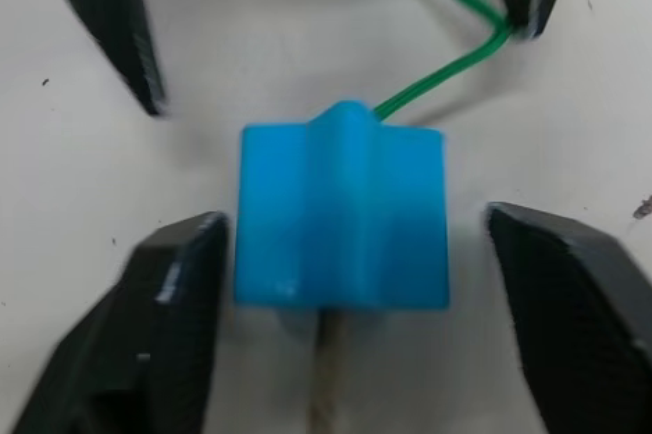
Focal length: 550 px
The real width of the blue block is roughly 1.4 inches.
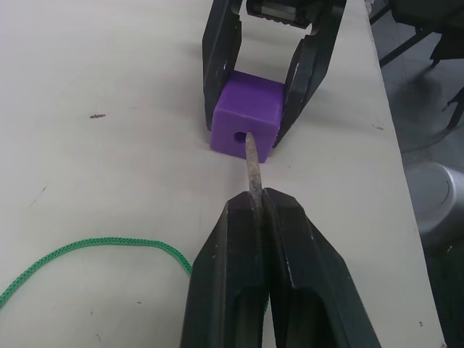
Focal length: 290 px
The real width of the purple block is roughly 1.2 inches.
